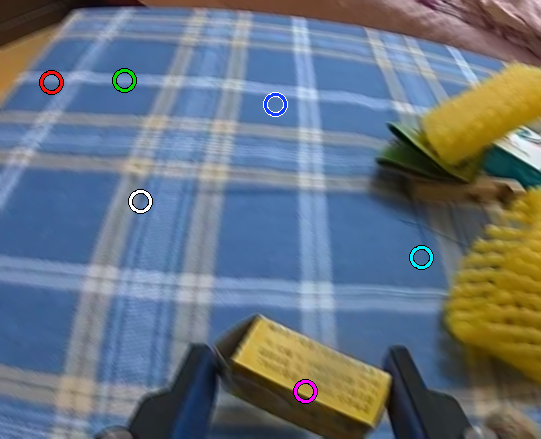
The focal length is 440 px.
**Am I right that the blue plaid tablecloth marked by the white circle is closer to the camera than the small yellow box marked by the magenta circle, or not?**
Nope

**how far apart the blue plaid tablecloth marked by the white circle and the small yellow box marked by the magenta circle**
Approximately 4.9 in

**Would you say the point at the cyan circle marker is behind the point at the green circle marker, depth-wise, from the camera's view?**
Nope

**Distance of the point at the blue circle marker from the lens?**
Approximately 10.2 in

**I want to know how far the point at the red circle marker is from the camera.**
Approximately 9.9 in

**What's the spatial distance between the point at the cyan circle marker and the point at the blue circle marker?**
Approximately 5.1 in

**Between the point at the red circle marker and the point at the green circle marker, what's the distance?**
Approximately 2.0 in

